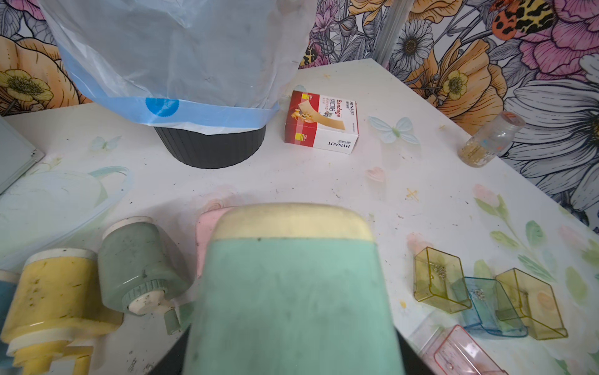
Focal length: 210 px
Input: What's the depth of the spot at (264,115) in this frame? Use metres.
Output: Its depth is about 0.321 m.
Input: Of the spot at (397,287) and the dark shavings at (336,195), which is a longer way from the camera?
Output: The dark shavings at (336,195).
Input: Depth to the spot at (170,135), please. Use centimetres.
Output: It's 30.0 cm away.
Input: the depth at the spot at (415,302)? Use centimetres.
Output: Around 26.6 cm.
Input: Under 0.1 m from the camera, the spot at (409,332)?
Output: No.
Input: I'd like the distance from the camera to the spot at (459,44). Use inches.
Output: Close to 19.7 in.
